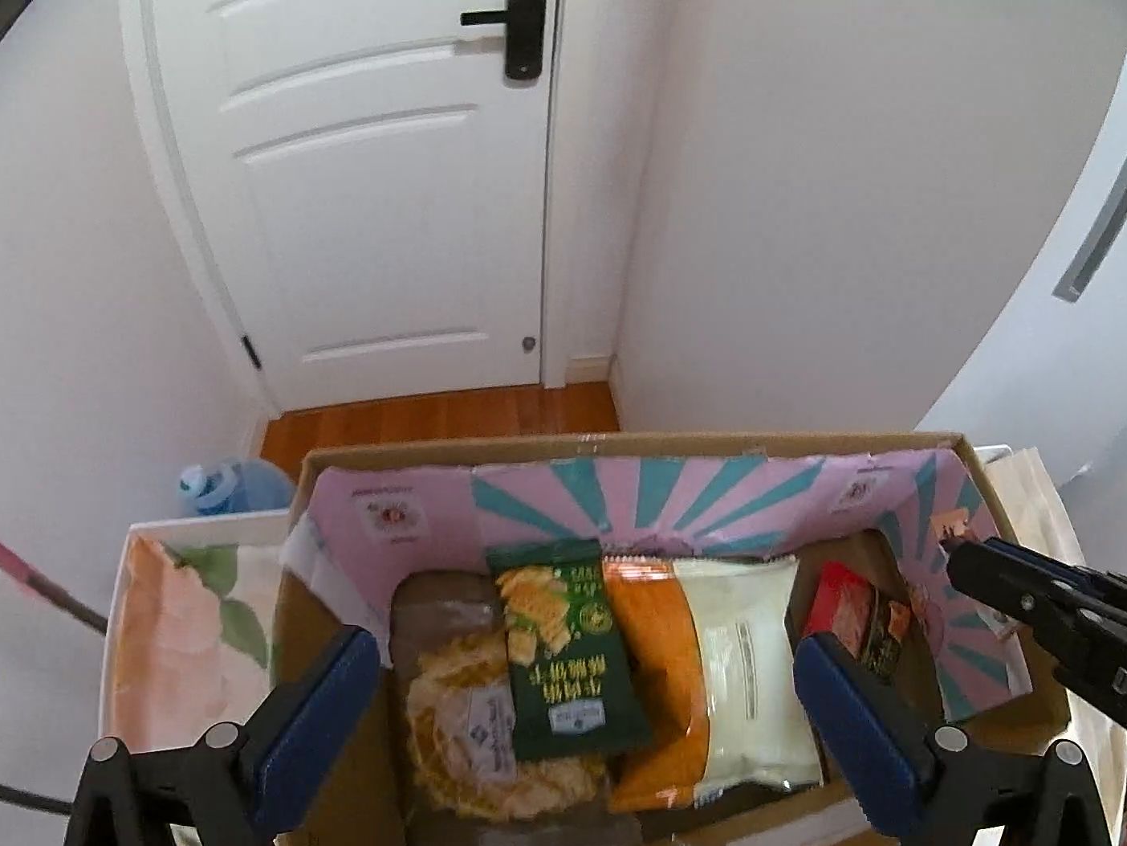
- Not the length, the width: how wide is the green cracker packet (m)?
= 0.046
